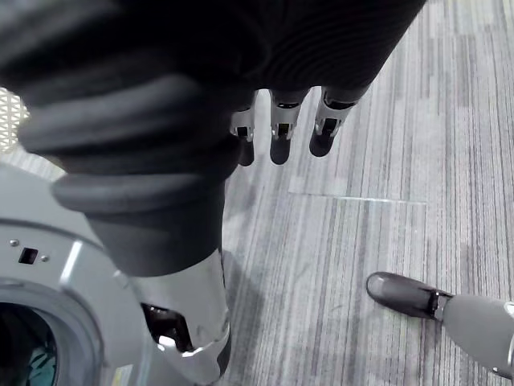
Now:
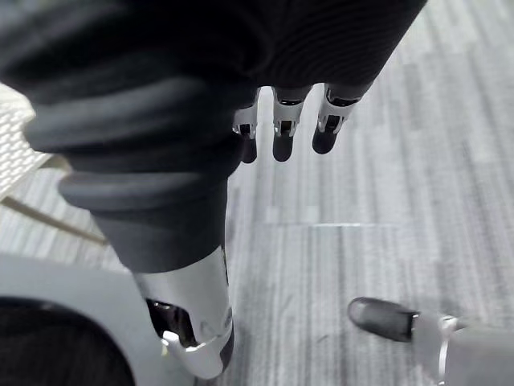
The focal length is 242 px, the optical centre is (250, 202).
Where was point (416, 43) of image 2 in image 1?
[472, 13]
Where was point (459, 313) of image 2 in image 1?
[481, 294]
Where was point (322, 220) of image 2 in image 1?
[349, 193]
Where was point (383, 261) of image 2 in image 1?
[409, 239]
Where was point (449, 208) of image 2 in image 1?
[487, 192]
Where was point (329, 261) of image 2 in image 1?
[352, 234]
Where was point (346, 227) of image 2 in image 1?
[374, 202]
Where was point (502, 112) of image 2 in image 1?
out of view
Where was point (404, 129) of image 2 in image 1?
[450, 104]
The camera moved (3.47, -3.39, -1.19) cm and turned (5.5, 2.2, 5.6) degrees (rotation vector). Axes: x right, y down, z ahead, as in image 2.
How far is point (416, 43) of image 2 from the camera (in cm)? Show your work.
Same point in image 1: (472, 13)
Lens distortion: too large to triangulate
Depth by eye: about 73.6 cm
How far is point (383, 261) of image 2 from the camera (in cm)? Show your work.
Same point in image 1: (409, 239)
Lens distortion: small
Corrected for the turn = (409, 239) rotated by (-5.5, -2.2, -5.6) degrees = (402, 247)
Parallax in x = 402 - 383 = 19 px
Pixels from centre = 402 - 250 = 152 px
Depth = (focal length * move right - pixels from centre * move ahead) / parallax = (242 * 3.47 - 152 * (-1.19)) / 19 = (839.74 - (-180.88)) / 19 = 1020.62 / 19 = 53.7 cm
